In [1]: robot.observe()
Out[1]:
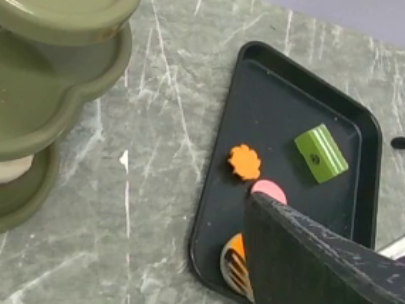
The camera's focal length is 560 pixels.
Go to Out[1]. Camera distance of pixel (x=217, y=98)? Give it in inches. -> Pixel (x=217, y=98) sits about 27.8 inches away.
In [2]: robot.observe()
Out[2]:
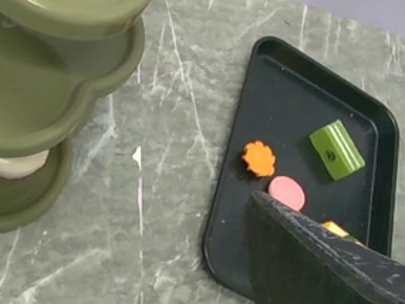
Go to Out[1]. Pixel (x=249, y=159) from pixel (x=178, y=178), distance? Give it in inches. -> approx 3.7 inches
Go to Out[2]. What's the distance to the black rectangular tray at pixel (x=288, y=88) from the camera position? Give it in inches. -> Roughly 29.8 inches.
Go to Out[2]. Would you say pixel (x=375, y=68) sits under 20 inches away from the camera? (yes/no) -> no
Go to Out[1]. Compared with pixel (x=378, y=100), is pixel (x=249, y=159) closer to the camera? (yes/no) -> yes
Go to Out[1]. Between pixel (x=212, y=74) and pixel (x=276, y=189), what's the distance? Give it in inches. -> I'd say 6.4 inches.
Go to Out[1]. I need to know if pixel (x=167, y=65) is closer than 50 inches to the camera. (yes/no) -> yes
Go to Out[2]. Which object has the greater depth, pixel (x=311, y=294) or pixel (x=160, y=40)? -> Pixel (x=160, y=40) lies farther out.
